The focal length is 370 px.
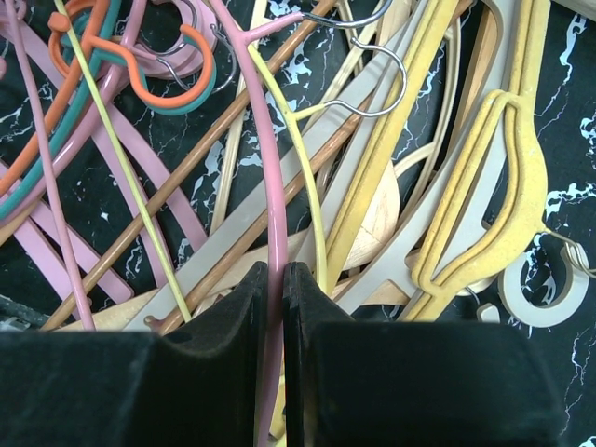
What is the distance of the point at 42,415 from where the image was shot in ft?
0.094

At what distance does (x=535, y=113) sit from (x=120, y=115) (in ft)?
1.142

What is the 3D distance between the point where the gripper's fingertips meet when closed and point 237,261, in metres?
0.113

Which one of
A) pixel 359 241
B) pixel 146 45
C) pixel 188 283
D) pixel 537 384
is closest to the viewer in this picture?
pixel 537 384

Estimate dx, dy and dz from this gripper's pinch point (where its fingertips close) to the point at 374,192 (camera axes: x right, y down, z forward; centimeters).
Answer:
(6.1, -4.1, 10.4)

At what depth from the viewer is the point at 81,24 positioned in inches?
9.86

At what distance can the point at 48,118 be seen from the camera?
0.251m

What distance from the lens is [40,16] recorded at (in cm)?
29.6

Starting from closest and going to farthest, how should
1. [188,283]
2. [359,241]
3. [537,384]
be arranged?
[537,384] < [188,283] < [359,241]

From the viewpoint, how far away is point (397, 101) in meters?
0.243

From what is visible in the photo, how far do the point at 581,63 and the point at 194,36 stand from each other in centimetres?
32.1

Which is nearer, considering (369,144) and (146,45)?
(369,144)

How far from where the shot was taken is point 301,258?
263mm

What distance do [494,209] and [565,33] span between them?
0.169 meters

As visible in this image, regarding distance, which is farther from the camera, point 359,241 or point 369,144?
point 359,241

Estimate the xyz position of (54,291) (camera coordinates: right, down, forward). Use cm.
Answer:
(-20.5, 5.4, 30.4)

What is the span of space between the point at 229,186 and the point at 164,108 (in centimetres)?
7.2

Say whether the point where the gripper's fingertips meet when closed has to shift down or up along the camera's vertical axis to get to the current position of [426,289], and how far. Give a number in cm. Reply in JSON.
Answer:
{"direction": "down", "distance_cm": 2.7}

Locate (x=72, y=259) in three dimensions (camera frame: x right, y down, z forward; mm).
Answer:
(-170, 24, 272)

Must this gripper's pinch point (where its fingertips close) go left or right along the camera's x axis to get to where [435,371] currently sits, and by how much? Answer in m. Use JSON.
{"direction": "right", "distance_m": 0.020}

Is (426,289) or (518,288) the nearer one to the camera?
(426,289)

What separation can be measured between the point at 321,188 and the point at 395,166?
2.62 inches

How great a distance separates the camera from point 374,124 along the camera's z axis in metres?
0.257

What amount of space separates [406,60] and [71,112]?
23.9 centimetres

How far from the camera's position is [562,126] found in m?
0.313

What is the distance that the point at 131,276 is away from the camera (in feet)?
1.002

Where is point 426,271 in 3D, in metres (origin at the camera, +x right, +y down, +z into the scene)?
(0.090, 0.031, 0.257)
